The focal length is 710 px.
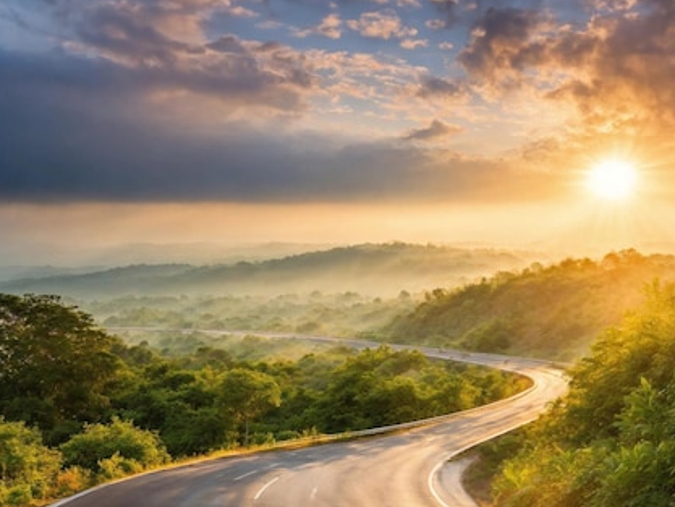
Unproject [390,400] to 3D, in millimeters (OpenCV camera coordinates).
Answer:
(3887, 10670, 51194)

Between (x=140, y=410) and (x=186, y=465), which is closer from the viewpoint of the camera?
(x=186, y=465)

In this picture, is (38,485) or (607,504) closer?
(607,504)

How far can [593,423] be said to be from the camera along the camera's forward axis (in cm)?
2189

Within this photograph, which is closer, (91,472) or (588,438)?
(588,438)

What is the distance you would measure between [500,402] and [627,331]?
3157cm

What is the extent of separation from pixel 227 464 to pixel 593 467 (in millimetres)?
17483

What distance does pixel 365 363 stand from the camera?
55.6 m

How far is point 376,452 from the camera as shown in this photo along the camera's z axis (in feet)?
116

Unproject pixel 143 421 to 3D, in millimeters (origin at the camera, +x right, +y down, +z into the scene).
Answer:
(-12583, 10991, 47128)

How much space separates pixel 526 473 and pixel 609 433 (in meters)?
2.78

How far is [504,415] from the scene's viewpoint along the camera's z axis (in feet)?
150

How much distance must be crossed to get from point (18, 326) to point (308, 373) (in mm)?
31937

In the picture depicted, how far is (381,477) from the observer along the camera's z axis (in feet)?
90.7

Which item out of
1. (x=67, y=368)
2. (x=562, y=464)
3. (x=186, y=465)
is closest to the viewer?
(x=562, y=464)

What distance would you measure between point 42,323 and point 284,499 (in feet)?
106

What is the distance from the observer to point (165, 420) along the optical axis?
1821 inches

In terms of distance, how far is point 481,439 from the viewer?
37.8 meters

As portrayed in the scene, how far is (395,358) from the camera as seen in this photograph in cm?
7189

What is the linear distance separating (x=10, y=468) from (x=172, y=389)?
96.3 feet

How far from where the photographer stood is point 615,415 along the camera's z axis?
19.7 m

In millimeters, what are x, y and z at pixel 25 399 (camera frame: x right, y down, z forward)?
(-18784, 8834, 44233)

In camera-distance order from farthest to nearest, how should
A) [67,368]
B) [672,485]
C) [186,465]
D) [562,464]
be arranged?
[67,368] > [186,465] > [562,464] > [672,485]
